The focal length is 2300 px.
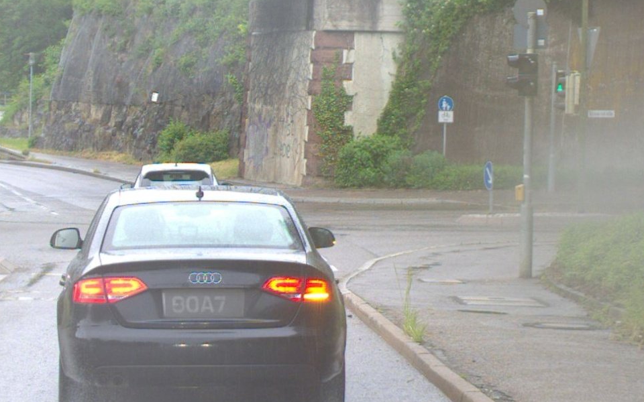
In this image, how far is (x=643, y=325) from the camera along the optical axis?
70.9 feet

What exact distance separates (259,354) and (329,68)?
5238cm

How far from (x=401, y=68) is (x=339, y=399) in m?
51.8

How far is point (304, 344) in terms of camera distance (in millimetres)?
13010

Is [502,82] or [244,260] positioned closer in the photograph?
[244,260]

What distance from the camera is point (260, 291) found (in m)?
12.9

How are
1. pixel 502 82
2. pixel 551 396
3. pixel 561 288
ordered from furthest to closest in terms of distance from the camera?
pixel 502 82
pixel 561 288
pixel 551 396

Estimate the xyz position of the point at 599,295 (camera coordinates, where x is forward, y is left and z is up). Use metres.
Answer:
(25.16, -3.02, -1.02)

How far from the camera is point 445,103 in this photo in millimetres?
63704

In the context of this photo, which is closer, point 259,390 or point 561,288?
point 259,390

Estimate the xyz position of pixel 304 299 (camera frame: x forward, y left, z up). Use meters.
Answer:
(13.14, 0.10, -0.56)

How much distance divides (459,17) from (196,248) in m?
51.2

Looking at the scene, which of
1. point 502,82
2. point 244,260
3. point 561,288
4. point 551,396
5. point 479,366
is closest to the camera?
point 244,260

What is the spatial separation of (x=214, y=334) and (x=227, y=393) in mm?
339

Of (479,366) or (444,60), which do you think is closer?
(479,366)

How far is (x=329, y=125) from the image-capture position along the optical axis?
65.1m

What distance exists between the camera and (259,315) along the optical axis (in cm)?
1298

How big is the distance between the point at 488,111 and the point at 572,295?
36868 millimetres

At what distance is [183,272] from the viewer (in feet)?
42.7

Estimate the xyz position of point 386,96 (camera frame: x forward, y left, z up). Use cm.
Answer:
(6441, -181, 290)

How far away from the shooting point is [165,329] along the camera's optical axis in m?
12.9

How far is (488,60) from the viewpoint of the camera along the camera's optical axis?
208 feet

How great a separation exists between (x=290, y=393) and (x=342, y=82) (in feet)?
168
